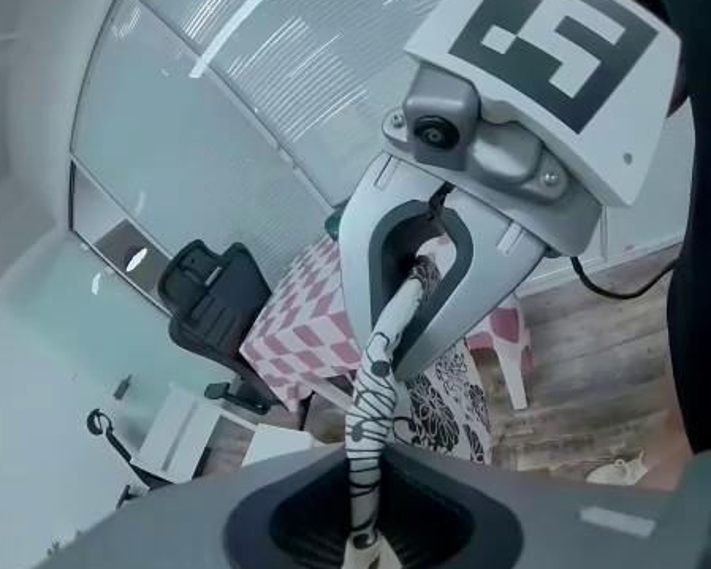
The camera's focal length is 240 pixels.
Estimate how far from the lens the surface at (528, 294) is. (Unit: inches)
41.7 in
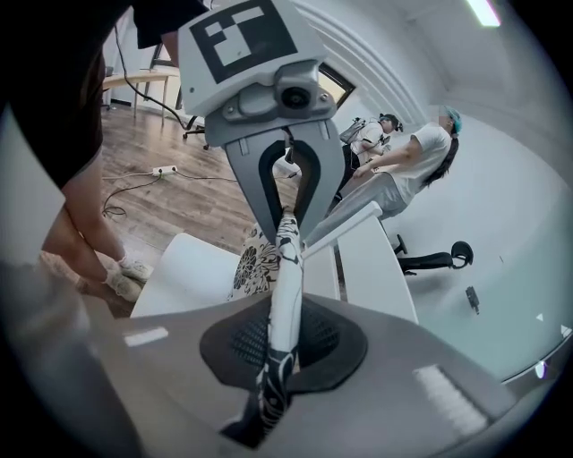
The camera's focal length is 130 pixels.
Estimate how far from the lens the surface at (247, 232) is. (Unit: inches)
42.8 in
